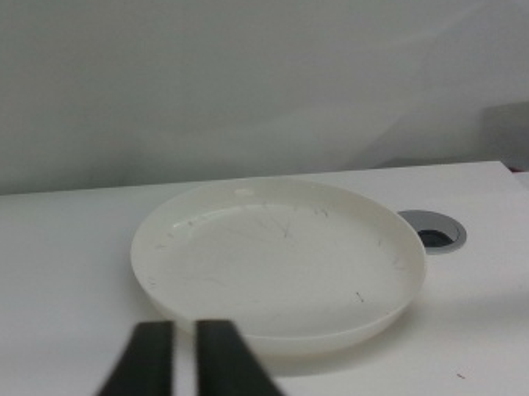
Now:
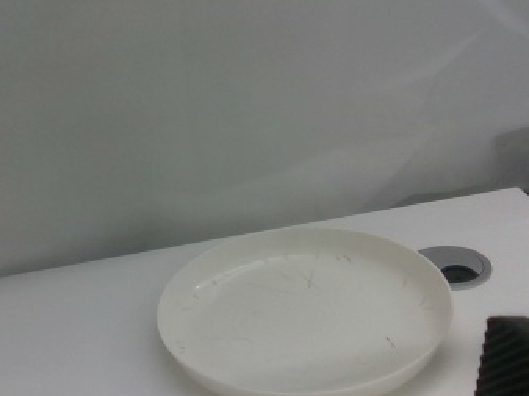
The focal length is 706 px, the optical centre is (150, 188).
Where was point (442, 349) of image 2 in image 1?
[411, 309]
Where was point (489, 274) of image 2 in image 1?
[463, 242]
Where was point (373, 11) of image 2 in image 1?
out of view
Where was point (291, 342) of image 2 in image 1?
[262, 288]
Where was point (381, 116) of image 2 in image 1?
[375, 75]
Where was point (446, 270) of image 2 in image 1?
[422, 233]
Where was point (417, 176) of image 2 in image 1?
[402, 140]
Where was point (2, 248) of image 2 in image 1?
out of view
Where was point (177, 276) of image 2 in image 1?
[154, 213]
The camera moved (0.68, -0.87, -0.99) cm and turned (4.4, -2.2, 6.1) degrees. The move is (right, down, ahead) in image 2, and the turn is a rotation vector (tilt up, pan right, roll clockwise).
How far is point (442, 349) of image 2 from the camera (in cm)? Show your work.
In image 1: (411, 309)
Lens distortion: small
Corrected for the turn = (411, 309) rotated by (-4.4, 2.2, -6.1) degrees = (461, 337)
Disparity in x = 461 - 442 = 19 px
Pixels from centre = 461 - 150 = 311 px
Depth = (focal length × move right - pixels from centre × move ahead) / disparity = (706 × 0.68 - 311 × (-0.99)) / 19 = (480.08 - (-307.89)) / 19 = 787.97 / 19 = 41.5 cm
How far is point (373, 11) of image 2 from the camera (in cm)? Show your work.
In image 1: out of view, so can't triangulate
Estimated depth ≈ 55.6 cm
